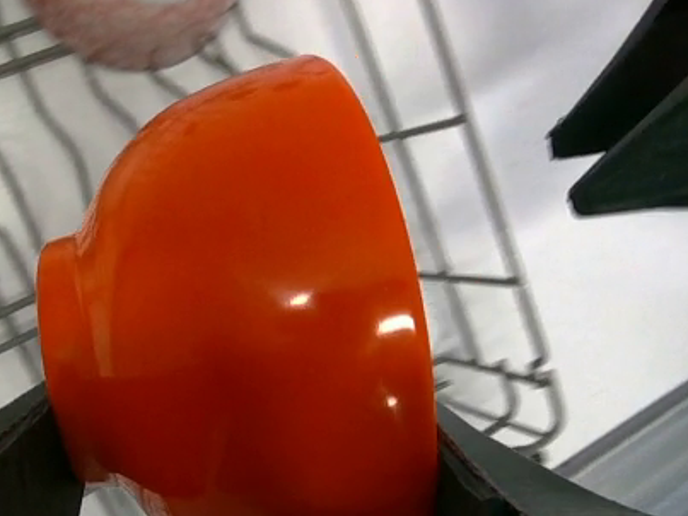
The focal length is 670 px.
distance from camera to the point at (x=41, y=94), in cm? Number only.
31.1

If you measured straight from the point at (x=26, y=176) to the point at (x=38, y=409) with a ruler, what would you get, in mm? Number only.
232

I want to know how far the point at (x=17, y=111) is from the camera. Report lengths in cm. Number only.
30.6

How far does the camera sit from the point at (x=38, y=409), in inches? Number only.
4.3

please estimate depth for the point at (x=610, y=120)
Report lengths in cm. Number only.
31.0

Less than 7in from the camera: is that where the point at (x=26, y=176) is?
No

